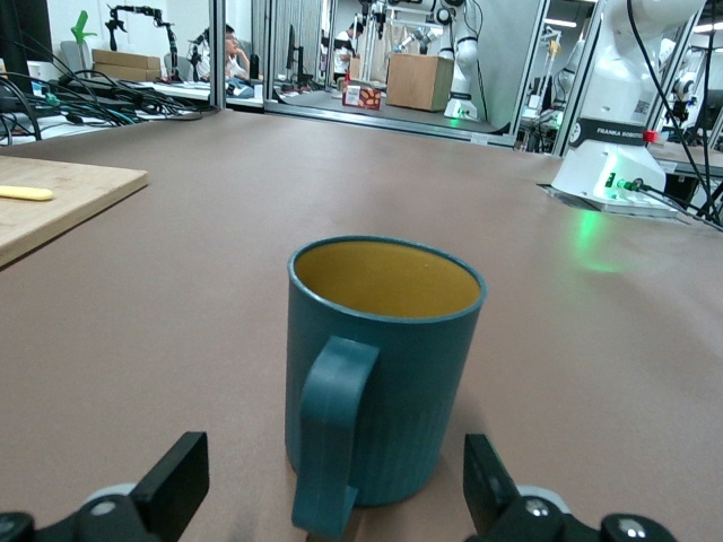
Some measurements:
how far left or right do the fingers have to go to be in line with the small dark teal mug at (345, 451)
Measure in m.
right 0.004 m

